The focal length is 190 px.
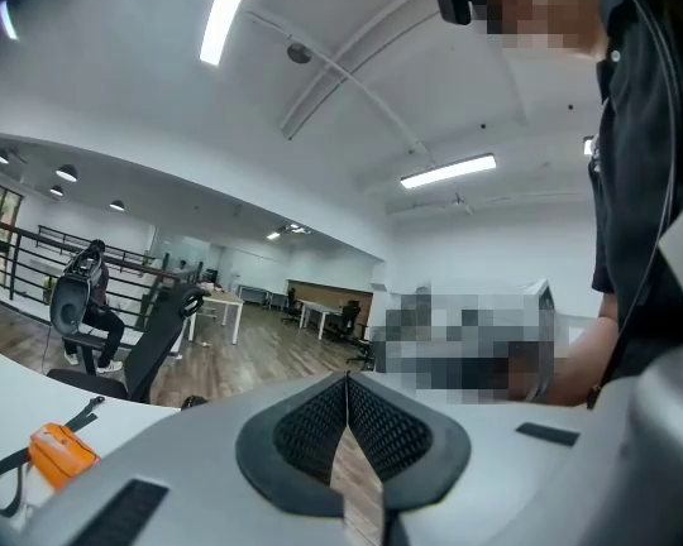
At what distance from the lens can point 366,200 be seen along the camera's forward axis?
370.7 centimetres

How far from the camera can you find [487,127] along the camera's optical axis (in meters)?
1.607

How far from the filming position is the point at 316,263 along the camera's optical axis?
625.0cm

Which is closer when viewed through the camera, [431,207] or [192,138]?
[192,138]

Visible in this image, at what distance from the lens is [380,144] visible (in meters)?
2.489

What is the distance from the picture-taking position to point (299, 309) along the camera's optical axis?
5974 mm

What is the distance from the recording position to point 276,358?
9.152 feet

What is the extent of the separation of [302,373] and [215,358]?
1.226m

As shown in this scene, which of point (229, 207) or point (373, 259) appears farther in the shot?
point (229, 207)

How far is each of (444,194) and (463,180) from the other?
19.59 inches

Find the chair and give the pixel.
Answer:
[156, 336]

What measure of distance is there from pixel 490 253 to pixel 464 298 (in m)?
0.851

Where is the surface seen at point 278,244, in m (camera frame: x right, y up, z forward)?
(-2.053, 0.942, 6.049)

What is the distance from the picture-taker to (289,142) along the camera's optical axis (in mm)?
2649

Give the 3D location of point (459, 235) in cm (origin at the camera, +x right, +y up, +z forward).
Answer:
(210.8, 67.8, 304.8)

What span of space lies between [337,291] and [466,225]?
12.103 feet

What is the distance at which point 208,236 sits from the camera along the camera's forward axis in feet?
16.796

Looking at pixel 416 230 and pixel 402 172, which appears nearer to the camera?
pixel 402 172
